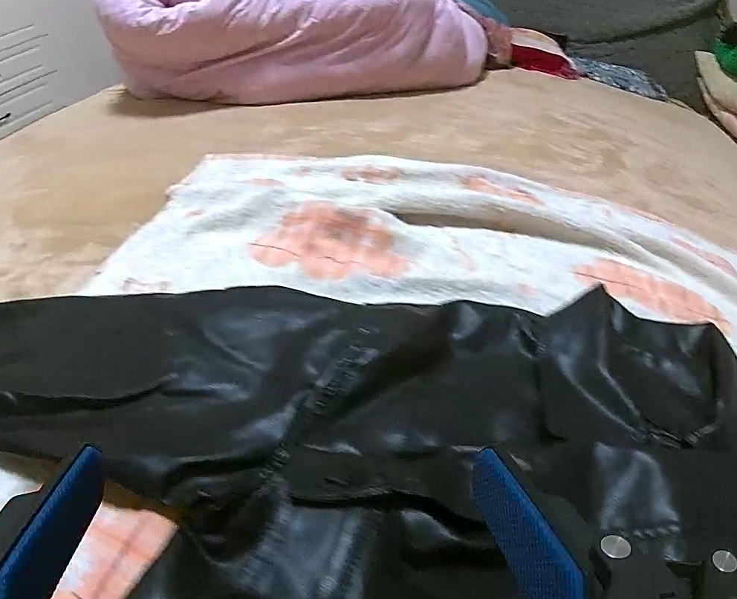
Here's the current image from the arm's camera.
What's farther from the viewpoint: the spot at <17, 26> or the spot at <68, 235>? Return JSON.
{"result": "spot at <17, 26>"}

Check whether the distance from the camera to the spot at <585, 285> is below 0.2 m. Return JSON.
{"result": false}

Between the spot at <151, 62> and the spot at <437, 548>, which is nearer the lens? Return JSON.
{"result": "spot at <437, 548>"}

